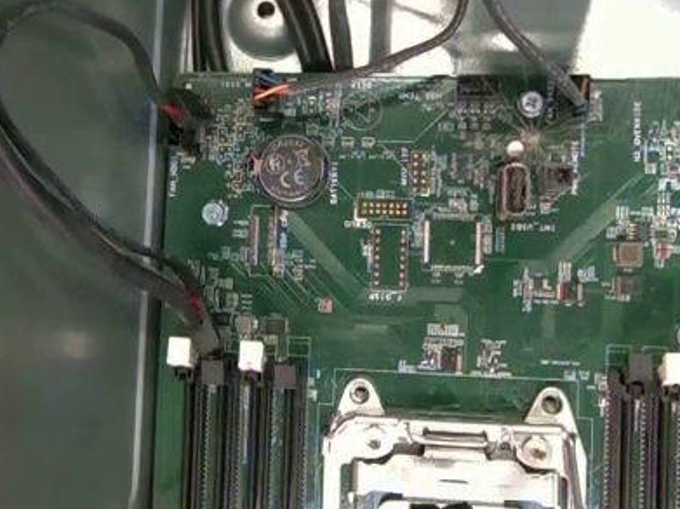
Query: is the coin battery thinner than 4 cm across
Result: Yes.
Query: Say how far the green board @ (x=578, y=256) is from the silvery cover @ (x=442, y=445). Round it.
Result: About 7 cm.
